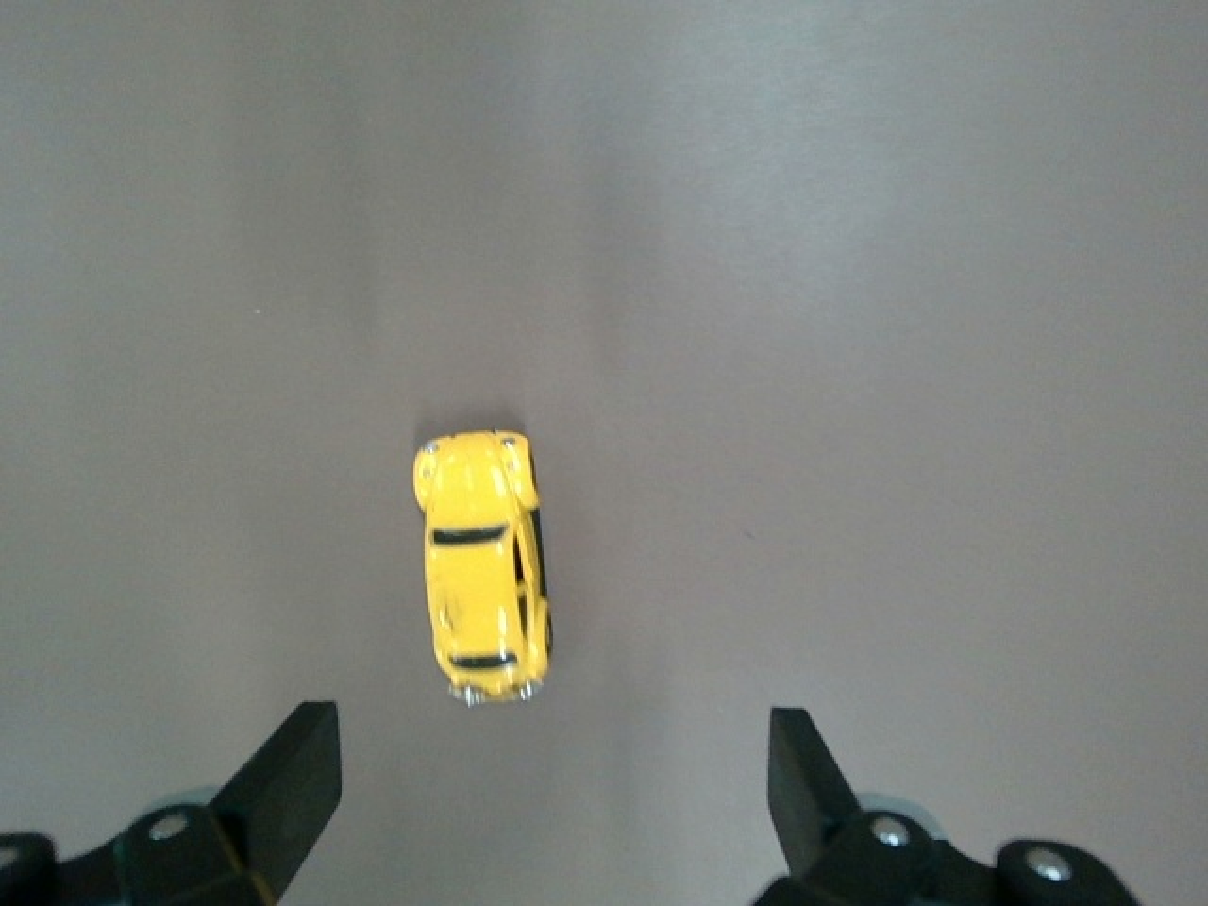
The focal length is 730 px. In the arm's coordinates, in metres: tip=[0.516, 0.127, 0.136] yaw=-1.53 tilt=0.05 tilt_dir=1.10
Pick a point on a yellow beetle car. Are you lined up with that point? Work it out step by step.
Yellow beetle car: at (476, 480)
Where the gripper would land: (593, 570)
Error right in the image ~ -0.041 m
Error up in the image ~ 0.041 m
Image right, in the arm's axes = (cos(yaw), sin(yaw)) = (cos(-1.53), sin(-1.53)) = (0.041, -0.999)
Image up, in the arm's axes = (-sin(yaw), cos(yaw)) = (0.999, 0.041)
Move = error right * image right + error up * image up = -0.041 * (0.041, -0.999) + 0.041 * (0.999, 0.041) = (0.039, 0.043) m
New position = tip + move = (0.516, 0.127) + (0.039, 0.043) = (0.555, 0.170) m
Length of the move = sqrt(0.039**2 + 0.043**2) = 0.058 m
Lined up (within 0.02 m)? 0.058 >= 0.02, so no
